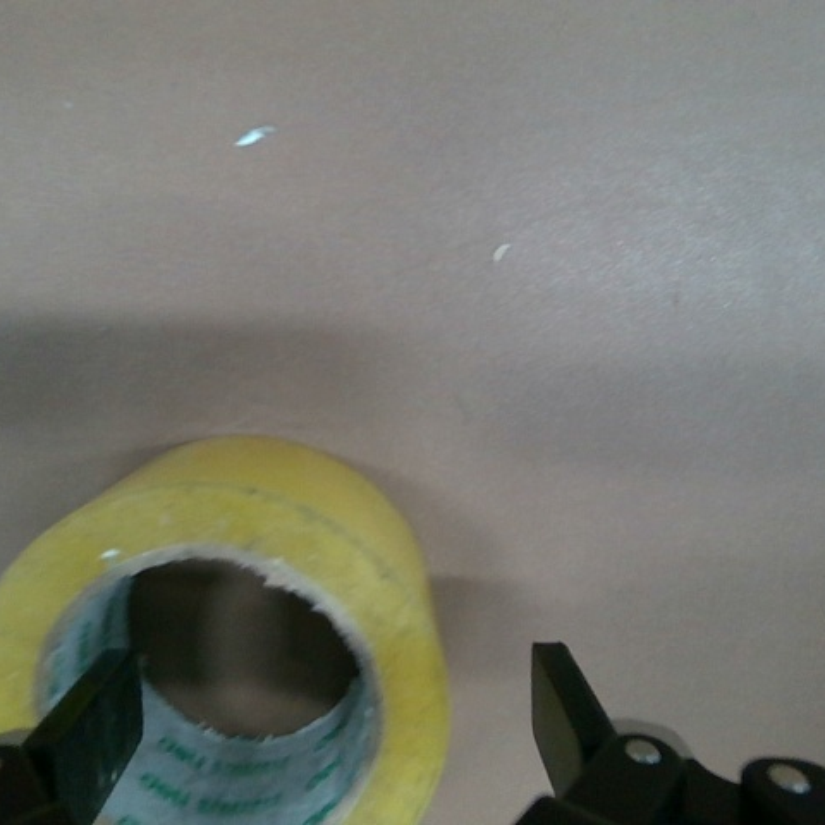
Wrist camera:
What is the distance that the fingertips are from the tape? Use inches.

About 2.1 inches

